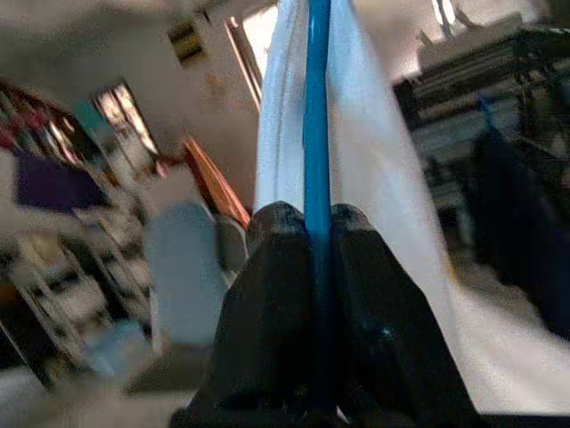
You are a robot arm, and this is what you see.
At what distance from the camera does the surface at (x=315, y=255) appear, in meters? Relative to the camera, the surface at (x=315, y=255) sits at a depth of 0.077 m.
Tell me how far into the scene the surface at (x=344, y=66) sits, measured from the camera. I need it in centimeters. The surface at (x=344, y=66) sits 12.7 cm from the camera.
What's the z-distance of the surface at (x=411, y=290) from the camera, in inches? The surface at (x=411, y=290) appears at a camera distance of 2.6 in.
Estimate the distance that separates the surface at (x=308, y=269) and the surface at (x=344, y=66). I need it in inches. The distance from the surface at (x=308, y=269) to the surface at (x=344, y=66) is 3.4 in.
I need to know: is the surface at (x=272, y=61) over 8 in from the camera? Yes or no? No.
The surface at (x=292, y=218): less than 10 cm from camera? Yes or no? Yes.
